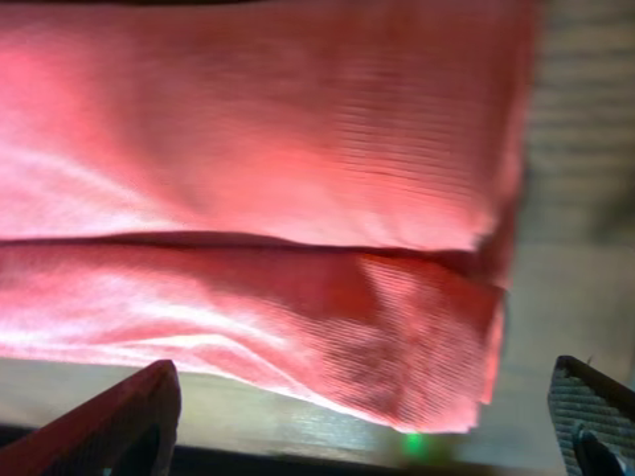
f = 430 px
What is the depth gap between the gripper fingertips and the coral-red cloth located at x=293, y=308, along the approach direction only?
1.2 centimeters
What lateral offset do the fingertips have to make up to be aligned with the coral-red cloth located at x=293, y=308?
1.6 centimeters left
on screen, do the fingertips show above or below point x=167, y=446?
above
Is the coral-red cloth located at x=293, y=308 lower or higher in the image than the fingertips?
higher
